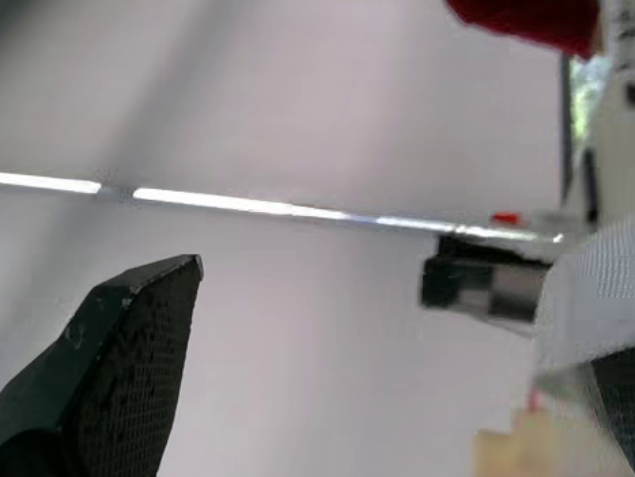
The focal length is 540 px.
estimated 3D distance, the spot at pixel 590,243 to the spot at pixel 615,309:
12 mm
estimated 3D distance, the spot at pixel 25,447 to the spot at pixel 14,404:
5 mm
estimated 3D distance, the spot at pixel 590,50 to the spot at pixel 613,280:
938 mm
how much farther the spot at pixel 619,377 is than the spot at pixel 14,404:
21 mm
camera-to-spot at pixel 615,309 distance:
75 mm
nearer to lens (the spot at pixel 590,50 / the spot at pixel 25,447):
the spot at pixel 25,447
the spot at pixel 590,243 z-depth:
82 mm
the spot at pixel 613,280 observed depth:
76 mm
